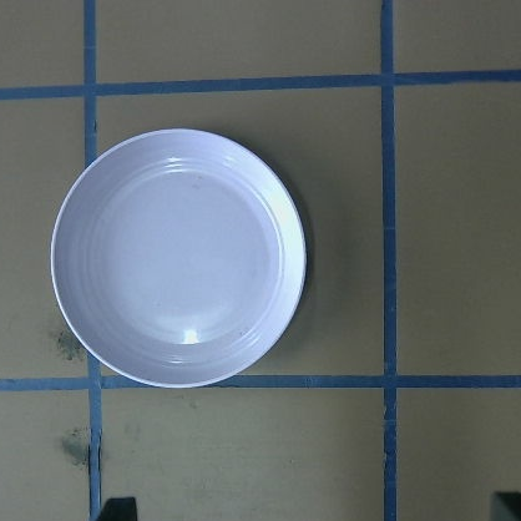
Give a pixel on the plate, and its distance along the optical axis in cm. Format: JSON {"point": [177, 258], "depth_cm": 46.3}
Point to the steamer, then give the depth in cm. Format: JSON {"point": null, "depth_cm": null}
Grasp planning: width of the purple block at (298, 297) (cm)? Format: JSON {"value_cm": null}
